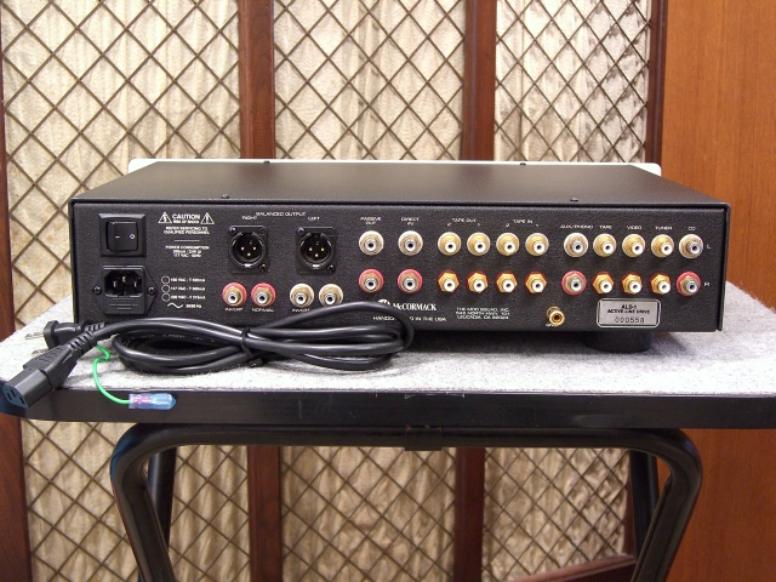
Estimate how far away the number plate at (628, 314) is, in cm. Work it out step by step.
Edges: (596, 312), (659, 313)
Physical span ≈ 4.2 cm
Apparent span = √((659 - 596)² + (313 - 312)²) = 63 px
Focal length ≈ 1030 px
Depth = focal length · physical span / apparent span = 1030 · 4.2 / 63 = 68.7 cm
